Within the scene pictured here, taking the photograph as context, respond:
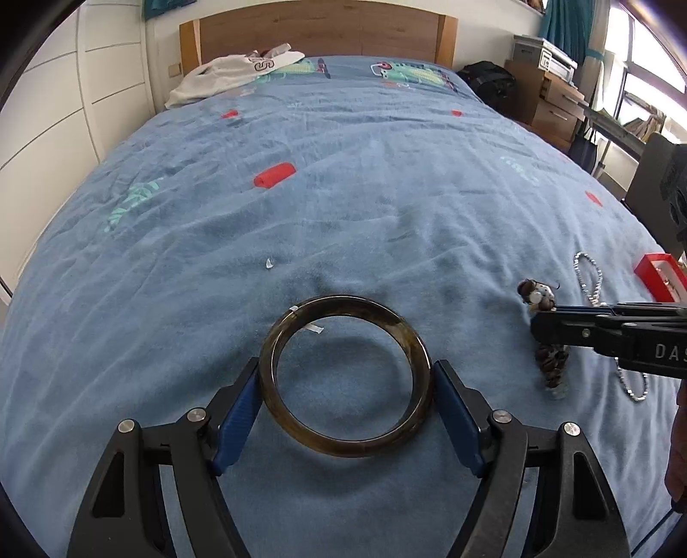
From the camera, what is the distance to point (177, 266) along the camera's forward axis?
15.5 centimetres

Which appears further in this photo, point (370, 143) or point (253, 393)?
point (370, 143)

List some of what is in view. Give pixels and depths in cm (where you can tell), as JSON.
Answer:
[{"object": "blue bedspread", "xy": [343, 193], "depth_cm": 21.1}, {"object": "wooden headboard", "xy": [317, 30]}, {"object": "red jewelry box", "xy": [659, 274]}, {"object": "dark brown bangle", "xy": [343, 378]}]

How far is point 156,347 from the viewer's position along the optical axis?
0.387ft

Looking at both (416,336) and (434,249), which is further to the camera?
(434,249)

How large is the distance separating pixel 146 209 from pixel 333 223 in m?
0.203

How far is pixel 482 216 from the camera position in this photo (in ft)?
0.668

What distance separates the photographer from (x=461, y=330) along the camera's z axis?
136mm

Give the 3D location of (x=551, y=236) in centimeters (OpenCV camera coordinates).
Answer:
(19.8, -5.5, 19.9)

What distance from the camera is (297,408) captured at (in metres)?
0.108

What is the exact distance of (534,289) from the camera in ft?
0.445

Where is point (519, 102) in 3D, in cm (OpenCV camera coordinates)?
(108.8, -121.0, 108.5)

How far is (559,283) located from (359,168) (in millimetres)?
213

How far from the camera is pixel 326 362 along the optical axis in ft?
0.403

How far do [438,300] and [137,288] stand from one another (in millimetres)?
202

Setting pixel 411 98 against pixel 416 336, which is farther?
pixel 411 98

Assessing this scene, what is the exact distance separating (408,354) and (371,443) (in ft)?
0.153

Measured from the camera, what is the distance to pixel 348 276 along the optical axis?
0.156 m
